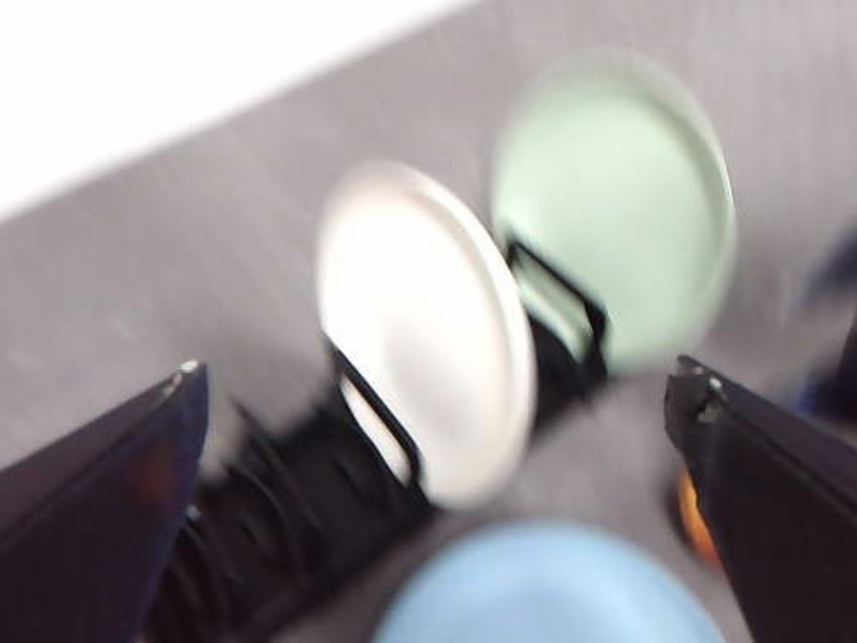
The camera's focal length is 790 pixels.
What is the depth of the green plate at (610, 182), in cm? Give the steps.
Real size ≈ 15.2 cm
Edges: (554, 264), (711, 129)
Apparent size = √((711 - 554)² + (264 - 129)²) = 207 px
Depth = focal length · real size / apparent size = 790 · 15.2 / 207 = 58.0 cm
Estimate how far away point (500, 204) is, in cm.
61.0
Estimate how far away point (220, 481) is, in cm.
53.5
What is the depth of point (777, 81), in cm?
82.5
